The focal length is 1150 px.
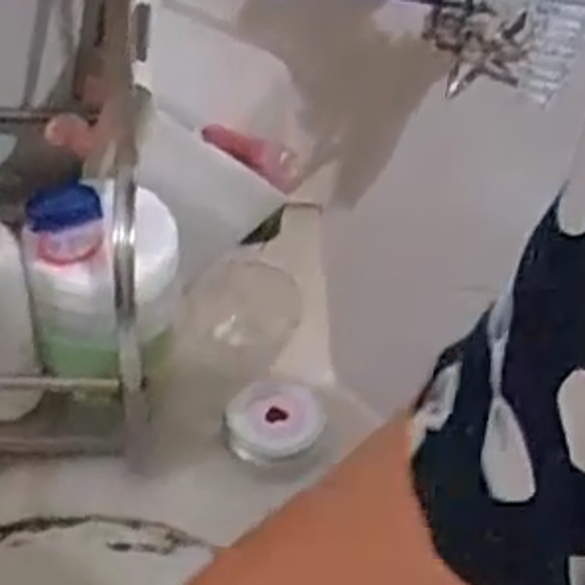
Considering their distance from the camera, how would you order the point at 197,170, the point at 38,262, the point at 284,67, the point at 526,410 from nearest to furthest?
1. the point at 526,410
2. the point at 38,262
3. the point at 197,170
4. the point at 284,67

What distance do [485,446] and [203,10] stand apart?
0.440 metres

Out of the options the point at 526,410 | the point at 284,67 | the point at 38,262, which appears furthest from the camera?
the point at 284,67

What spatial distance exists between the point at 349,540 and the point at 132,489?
28.8cm

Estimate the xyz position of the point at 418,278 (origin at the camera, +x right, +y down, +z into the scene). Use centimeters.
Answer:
(7.9, -0.8, 72.8)

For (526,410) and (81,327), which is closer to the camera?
(526,410)

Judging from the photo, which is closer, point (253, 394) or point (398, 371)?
point (253, 394)

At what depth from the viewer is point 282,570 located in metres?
0.368

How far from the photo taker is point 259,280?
0.681m

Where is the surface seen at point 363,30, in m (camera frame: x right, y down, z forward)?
(0.042, -0.153, 0.698)

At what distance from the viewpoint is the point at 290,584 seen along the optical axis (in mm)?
363

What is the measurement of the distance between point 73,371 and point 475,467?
0.340 meters

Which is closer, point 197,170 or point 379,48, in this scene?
point 197,170

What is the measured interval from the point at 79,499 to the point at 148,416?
6.2 centimetres

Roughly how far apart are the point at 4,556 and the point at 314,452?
18.4 cm

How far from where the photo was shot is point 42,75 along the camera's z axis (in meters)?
0.749

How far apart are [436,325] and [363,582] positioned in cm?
39.3

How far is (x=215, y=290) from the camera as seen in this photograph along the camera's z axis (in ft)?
2.251

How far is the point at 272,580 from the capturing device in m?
0.367

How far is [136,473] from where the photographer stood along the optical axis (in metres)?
0.637

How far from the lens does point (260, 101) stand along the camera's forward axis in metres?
0.724

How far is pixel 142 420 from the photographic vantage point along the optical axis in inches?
25.57

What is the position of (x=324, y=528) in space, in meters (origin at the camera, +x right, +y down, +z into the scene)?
(0.010, 0.078, 0.372)
